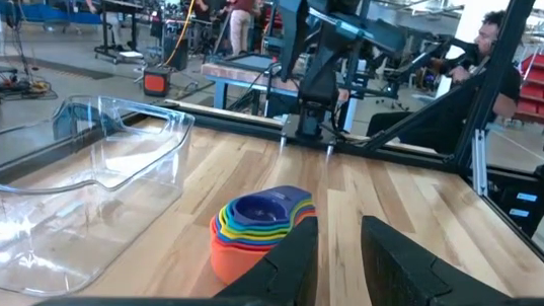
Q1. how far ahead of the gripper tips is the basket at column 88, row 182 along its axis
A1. approximately 12.9 centimeters

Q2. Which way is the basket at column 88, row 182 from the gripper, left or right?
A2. left

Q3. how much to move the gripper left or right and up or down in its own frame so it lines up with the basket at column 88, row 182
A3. 17.8 centimeters to the left and 3.3 centimeters down

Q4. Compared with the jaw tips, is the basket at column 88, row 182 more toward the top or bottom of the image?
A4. top

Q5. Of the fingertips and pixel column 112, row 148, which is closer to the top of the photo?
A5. pixel column 112, row 148

